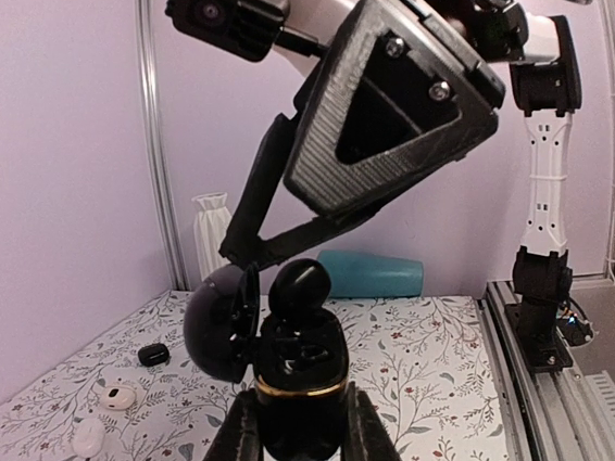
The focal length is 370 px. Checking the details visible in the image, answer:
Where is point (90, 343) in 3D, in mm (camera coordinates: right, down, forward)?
(-423, 225, 620)

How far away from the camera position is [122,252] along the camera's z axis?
0.741 metres

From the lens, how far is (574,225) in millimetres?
626

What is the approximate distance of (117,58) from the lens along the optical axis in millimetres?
702

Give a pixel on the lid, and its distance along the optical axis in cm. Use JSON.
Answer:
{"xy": [221, 319], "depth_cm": 7.5}

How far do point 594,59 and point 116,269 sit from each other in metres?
1.083

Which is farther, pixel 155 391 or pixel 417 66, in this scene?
pixel 155 391

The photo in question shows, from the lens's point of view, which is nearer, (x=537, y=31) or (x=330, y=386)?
(x=330, y=386)

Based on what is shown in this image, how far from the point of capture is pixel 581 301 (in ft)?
1.833

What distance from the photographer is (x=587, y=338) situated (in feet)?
1.469

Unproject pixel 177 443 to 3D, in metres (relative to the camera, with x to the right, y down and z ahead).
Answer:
(-0.155, 0.258, 0.379)

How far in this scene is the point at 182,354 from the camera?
1.922 ft

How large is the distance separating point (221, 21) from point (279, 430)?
156mm

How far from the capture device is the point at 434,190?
706mm

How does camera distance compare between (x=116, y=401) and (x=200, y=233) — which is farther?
(x=200, y=233)

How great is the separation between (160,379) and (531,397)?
1.721 ft

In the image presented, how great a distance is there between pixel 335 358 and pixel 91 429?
45.1cm

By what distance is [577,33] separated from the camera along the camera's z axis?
0.522 metres

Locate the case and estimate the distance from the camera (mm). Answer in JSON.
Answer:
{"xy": [300, 371], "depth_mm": 75}
